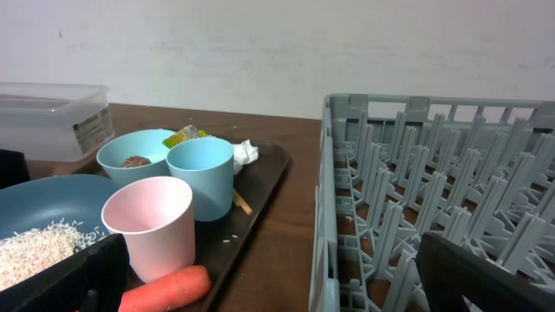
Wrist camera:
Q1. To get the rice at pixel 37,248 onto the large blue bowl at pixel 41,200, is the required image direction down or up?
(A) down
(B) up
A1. B

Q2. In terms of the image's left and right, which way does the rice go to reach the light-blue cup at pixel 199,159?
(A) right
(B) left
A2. A

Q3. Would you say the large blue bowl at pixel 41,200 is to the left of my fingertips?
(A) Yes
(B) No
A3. A

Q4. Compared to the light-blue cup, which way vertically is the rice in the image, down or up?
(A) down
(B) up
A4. A

